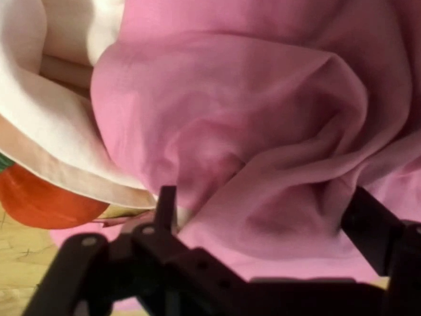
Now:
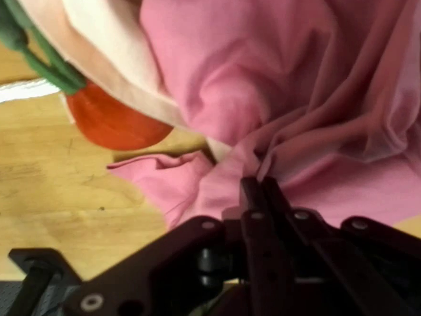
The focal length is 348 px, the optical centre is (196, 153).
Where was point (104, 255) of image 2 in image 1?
out of view
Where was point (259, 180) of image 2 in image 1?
moved
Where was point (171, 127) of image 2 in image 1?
[106, 205]
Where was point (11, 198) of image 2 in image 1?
out of view
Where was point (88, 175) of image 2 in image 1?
[23, 251]
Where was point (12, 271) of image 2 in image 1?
out of view
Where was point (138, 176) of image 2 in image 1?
hidden
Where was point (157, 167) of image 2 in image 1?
hidden
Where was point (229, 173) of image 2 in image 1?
hidden
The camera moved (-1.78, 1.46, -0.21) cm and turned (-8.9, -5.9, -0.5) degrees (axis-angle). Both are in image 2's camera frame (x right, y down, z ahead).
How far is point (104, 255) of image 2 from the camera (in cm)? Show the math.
Match in image 1: out of view, so can't triangulate
Estimated depth ≈ 44.5 cm
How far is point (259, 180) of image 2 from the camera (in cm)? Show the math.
Match in image 1: it moved, so can't triangulate
Estimated depth ≈ 16.2 cm
